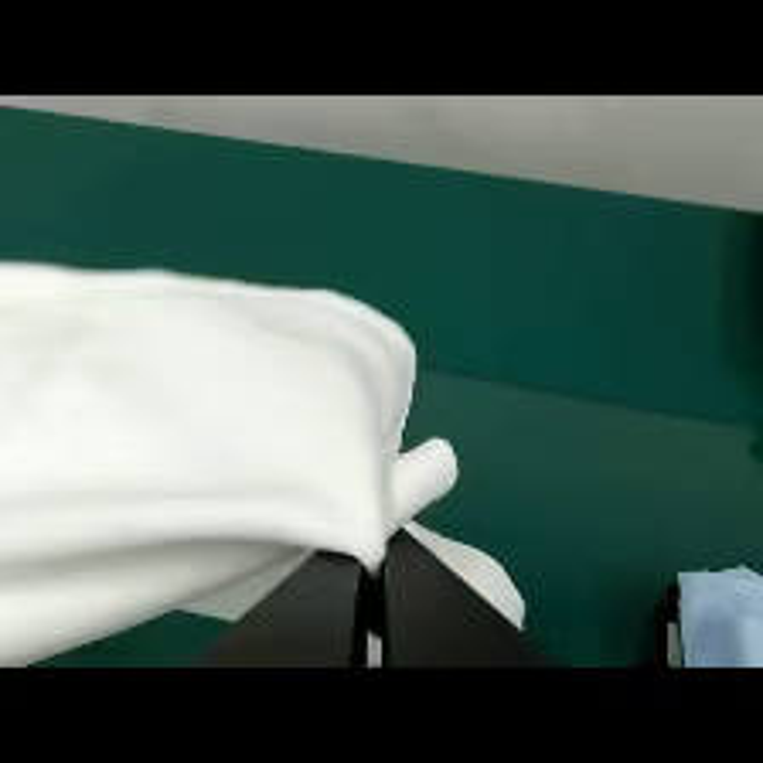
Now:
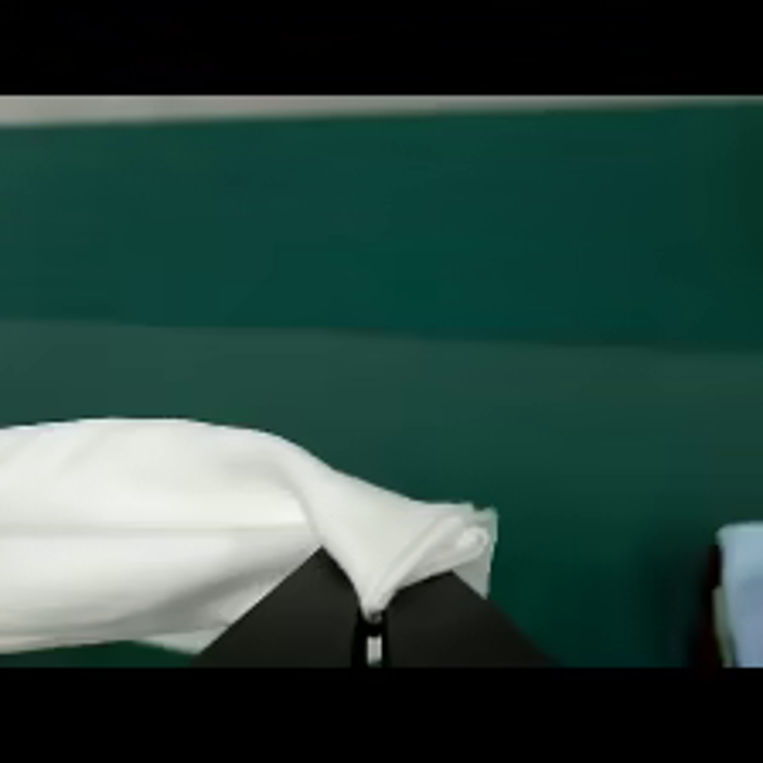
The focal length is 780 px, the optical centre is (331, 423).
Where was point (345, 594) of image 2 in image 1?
on the gripper
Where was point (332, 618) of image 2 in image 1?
on the gripper
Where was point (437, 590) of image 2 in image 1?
on the gripper
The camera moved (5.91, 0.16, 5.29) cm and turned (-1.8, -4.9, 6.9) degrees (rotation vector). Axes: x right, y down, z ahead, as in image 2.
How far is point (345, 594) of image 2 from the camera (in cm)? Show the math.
Match in image 1: it moves with the camera, so can't triangulate
Depth by eye ~ 12.8 cm
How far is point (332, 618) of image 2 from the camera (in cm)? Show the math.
Match in image 1: it moves with the camera, so can't triangulate
Depth by eye ~ 11.8 cm
